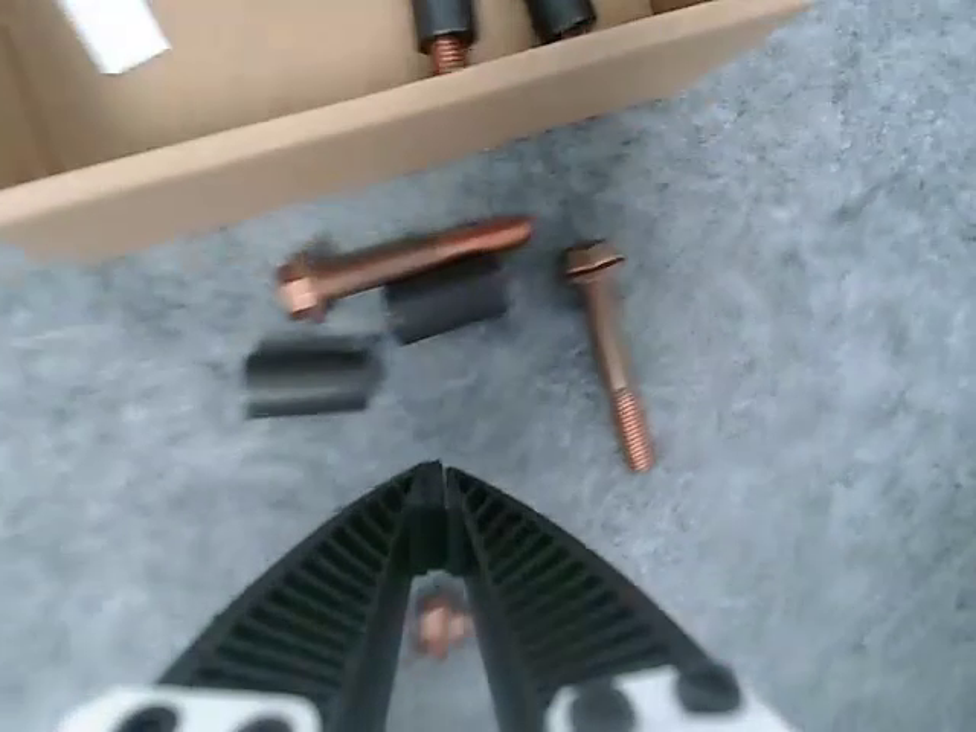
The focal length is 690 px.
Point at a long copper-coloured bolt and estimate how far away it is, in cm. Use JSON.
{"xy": [590, 263], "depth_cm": 20.4}
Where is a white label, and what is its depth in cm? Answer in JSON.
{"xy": [119, 31], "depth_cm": 18.7}
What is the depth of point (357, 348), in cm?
20.7
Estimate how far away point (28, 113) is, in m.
0.184
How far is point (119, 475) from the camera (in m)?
0.196
